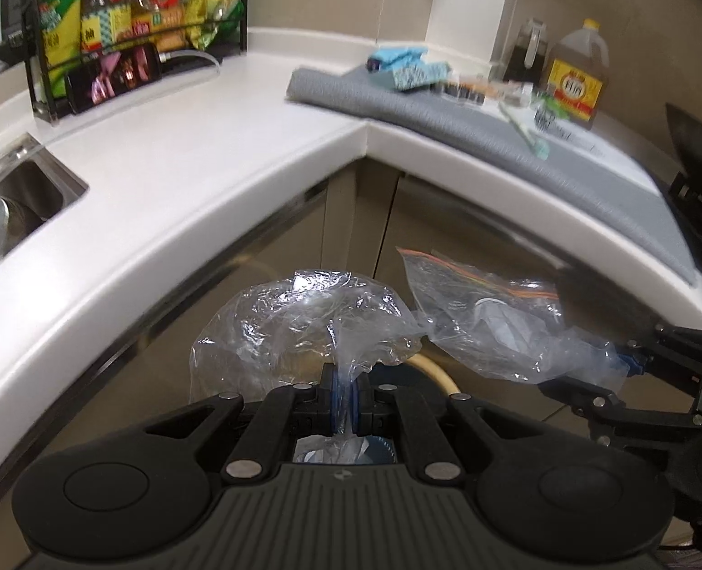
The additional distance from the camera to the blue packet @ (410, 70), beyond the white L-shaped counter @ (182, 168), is 6.6 in.
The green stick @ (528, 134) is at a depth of 15.2 in.
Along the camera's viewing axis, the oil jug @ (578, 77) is 19.9 in out.
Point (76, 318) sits 5.4 in from the camera.
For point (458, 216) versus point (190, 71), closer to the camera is point (458, 216).
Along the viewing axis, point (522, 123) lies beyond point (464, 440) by 13.5 in.
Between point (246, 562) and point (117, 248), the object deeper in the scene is point (117, 248).
